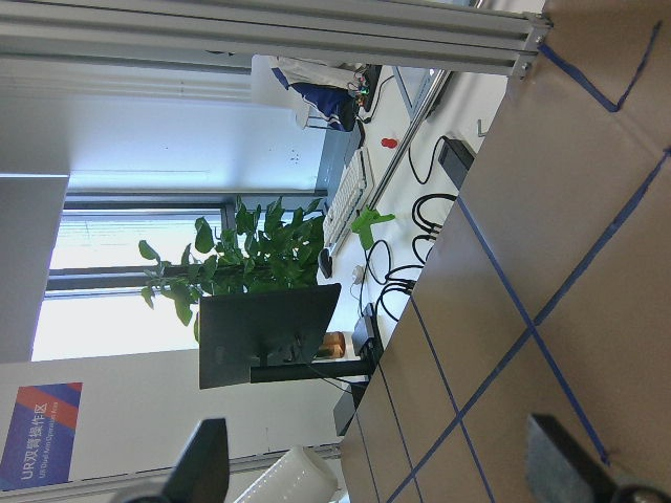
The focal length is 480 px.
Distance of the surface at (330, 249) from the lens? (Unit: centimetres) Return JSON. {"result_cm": 161.8}
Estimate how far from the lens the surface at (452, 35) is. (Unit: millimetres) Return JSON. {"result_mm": 510}
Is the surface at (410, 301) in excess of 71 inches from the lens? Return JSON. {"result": false}
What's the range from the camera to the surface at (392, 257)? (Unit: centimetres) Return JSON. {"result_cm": 115.7}
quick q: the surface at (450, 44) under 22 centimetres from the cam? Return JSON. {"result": false}
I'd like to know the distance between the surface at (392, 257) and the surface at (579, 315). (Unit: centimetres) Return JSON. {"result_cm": 66.4}
